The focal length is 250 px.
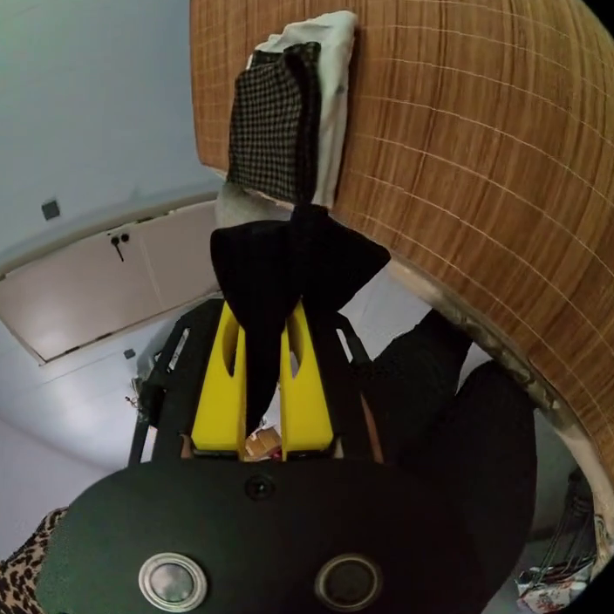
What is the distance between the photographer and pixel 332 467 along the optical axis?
5.0cm

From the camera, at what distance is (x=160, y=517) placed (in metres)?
0.03

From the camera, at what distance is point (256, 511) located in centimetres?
4.0

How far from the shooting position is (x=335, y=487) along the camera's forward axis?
0.05 meters

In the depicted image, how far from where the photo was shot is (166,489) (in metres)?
0.04

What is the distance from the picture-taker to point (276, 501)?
1.65 inches

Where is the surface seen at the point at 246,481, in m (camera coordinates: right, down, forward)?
(-0.012, 0.039, 0.045)

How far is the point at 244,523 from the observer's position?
37 mm

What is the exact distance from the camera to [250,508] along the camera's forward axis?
4.0 cm

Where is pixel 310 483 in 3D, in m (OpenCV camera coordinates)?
(0.002, 0.039, 0.046)

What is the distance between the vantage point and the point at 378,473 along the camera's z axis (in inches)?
1.98
